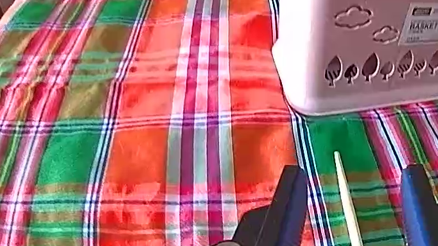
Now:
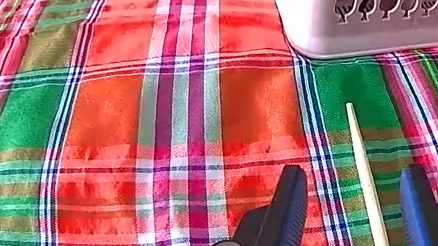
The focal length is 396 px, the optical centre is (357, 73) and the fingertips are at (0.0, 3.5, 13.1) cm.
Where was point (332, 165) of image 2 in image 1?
[322, 201]
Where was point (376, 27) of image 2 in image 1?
[360, 89]
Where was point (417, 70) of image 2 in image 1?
[394, 124]
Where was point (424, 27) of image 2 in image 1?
[401, 88]
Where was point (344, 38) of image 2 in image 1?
[333, 99]
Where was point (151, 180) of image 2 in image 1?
[178, 210]
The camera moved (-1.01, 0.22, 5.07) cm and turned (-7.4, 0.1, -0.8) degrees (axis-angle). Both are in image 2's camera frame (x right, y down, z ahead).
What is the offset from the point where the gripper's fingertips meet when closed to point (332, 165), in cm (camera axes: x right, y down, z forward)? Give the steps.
Same point in image 1: (322, 201)
Lens distortion: too large to triangulate
Depth ≈ 18.6 cm
Right of the camera = (x - centre x) × depth / focal length = (332 - 357) × 18.6 / 396 = -1.2 cm
Down from the camera = (y - centre y) × depth / focal length = (165 - 73) × 18.6 / 396 = 4.3 cm
Offset = (right, down, depth) - fingertips = (-1.2, 4.3, 18.6) - (0.0, 3.5, 13.1) = (-1.2, 0.8, 5.5) cm
Is that point where the fingertips would close? no
